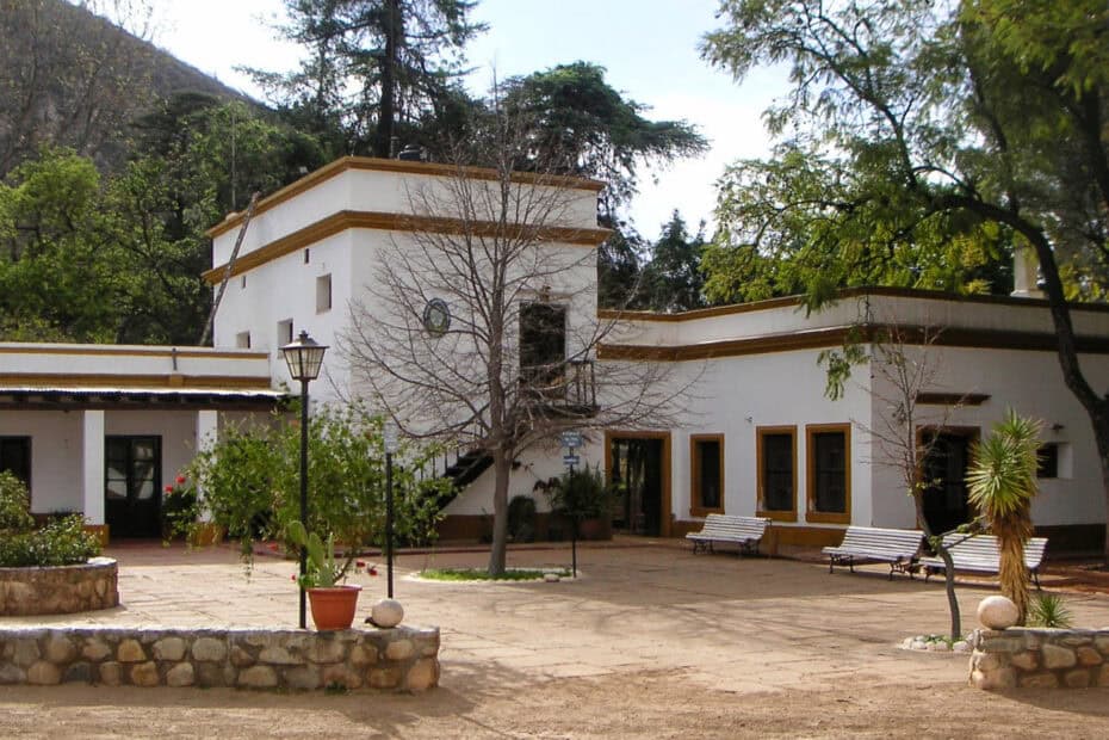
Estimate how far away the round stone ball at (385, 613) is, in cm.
970.3
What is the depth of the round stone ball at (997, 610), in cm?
994.5
